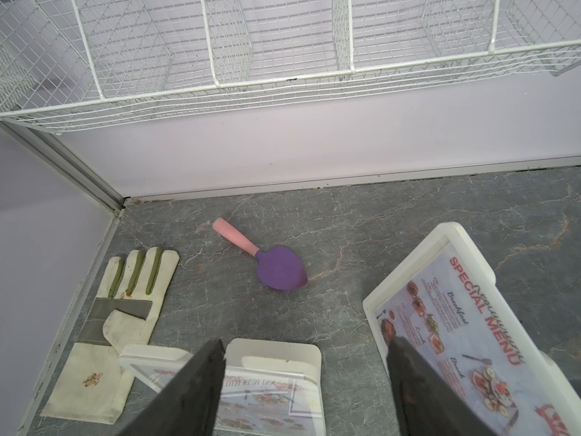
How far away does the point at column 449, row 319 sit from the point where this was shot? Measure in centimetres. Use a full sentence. The point at column 449, row 319 appears at a camera distance of 21.9 centimetres.
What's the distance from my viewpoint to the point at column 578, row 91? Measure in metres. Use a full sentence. The distance from the camera to the point at column 578, row 91 is 0.385 metres.
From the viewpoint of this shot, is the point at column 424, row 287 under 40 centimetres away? yes
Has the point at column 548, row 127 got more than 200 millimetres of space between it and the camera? yes
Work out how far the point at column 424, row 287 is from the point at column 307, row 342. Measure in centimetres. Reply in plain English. Straight-line distance, the point at column 424, row 287 to the point at column 307, row 342: 20.7 centimetres.
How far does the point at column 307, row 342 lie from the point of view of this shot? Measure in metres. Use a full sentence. The depth of the point at column 307, row 342 is 0.382 metres.
